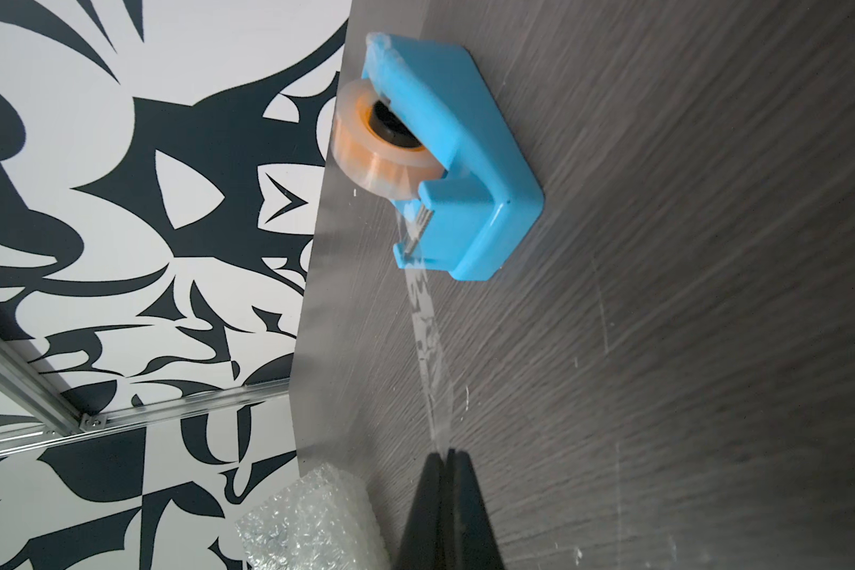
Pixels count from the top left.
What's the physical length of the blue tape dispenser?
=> Estimated 108 mm.
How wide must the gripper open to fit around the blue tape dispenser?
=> About 61 mm.
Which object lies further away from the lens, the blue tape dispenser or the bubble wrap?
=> The farther one is the bubble wrap.
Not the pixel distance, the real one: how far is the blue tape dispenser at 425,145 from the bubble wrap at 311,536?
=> ~277 mm
